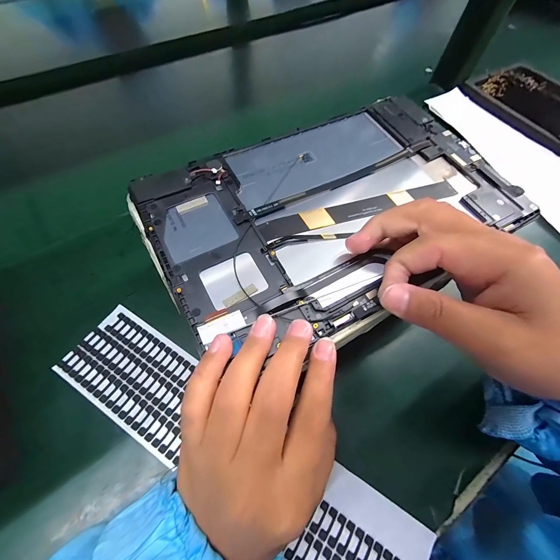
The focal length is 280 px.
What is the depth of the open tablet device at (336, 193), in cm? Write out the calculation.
Edges: (172, 302), (520, 187)
Real size ≈ 25.4 cm
Apparent size = √((520 − 172)² + (302 − 187)²) = 367 px
Distance = focal length × real size ÷ apparent size = 280 × 25.4 ÷ 367 = 19.4 cm
